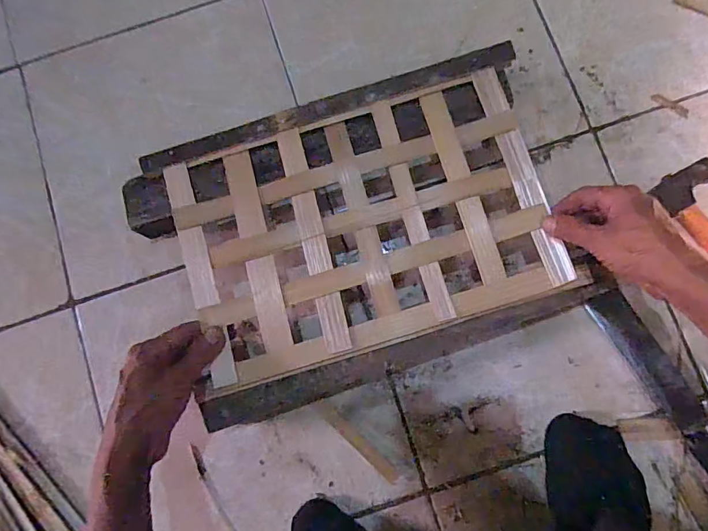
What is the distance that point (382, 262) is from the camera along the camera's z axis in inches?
17.29

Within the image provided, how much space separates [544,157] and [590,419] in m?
0.28

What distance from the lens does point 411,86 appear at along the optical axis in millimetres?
460

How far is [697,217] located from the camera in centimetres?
45.7

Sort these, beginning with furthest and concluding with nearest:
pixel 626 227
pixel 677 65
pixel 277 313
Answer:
pixel 677 65, pixel 277 313, pixel 626 227

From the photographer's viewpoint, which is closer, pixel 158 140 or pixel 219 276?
pixel 219 276

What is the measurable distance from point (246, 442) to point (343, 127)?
0.34 m

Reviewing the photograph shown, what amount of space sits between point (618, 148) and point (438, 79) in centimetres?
21.8

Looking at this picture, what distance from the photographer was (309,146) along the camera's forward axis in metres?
0.47

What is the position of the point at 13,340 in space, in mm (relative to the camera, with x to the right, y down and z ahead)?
(-366, 81, 518)

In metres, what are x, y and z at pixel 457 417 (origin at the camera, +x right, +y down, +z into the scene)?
(0.108, 0.158, 0.471)

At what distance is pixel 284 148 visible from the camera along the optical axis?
467 millimetres

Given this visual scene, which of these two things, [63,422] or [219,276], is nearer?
[219,276]

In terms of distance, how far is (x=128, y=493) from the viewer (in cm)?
36.3

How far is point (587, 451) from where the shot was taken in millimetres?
448

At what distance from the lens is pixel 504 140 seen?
0.44 meters

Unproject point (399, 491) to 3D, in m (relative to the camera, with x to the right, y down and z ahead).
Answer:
(0.047, 0.229, 0.464)

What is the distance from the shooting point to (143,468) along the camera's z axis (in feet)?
1.25

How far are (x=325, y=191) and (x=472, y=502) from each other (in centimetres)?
34.2

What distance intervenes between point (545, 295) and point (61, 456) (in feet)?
1.73

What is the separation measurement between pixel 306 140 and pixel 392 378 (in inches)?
10.20

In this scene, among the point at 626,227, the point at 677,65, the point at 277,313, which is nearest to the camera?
the point at 626,227
